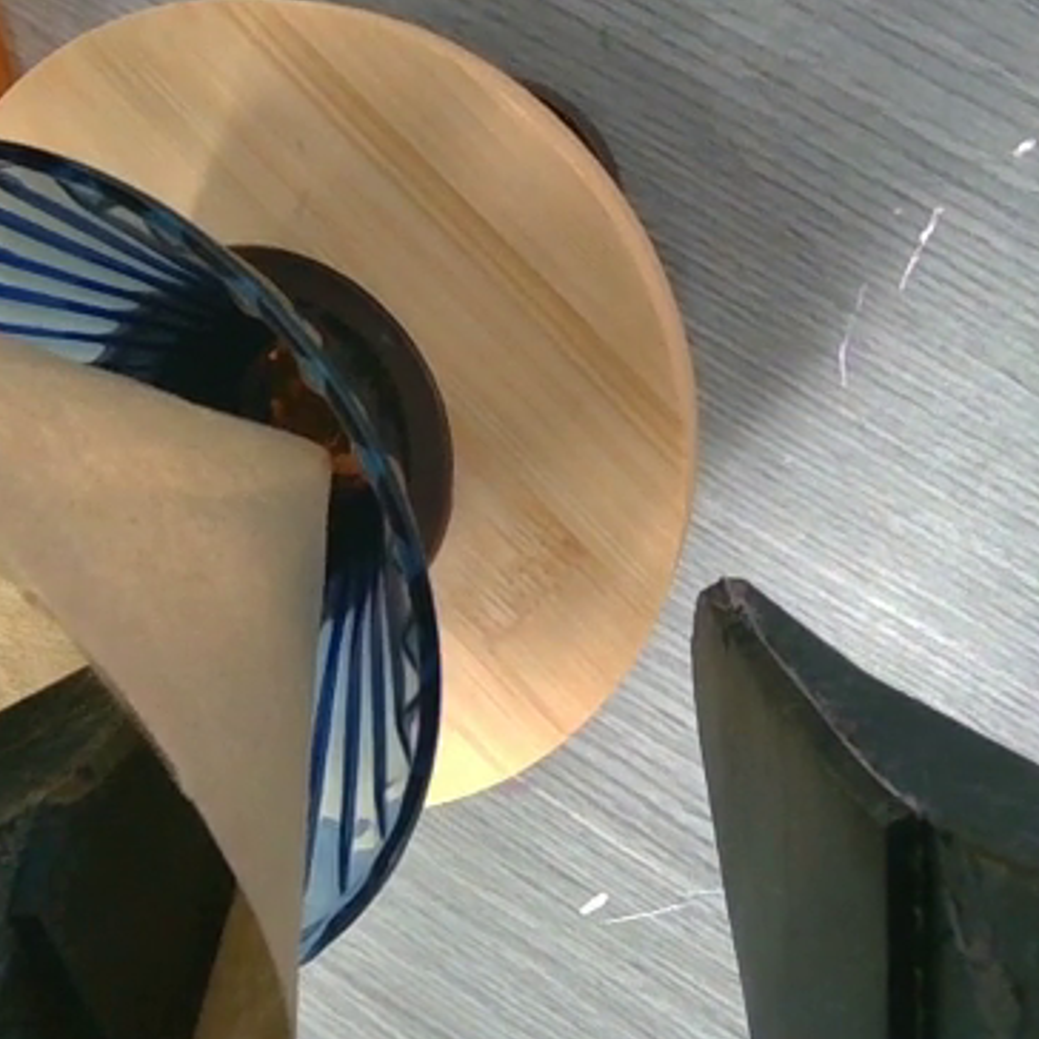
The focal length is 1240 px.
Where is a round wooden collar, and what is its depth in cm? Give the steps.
Pixel: (349, 149)
Edges: (191, 1), (636, 655)
Apparent size = √((636 - 191)² + (655 - 1)²) = 791 px
Real size ≈ 10.5 cm
Depth = focal length · real size / apparent size = 1240 · 10.5 / 791 = 16.5 cm
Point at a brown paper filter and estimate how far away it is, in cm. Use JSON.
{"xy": [107, 515], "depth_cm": 9.2}
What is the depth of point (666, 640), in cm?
27.2
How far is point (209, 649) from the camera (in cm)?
9.8
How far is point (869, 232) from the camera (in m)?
0.234
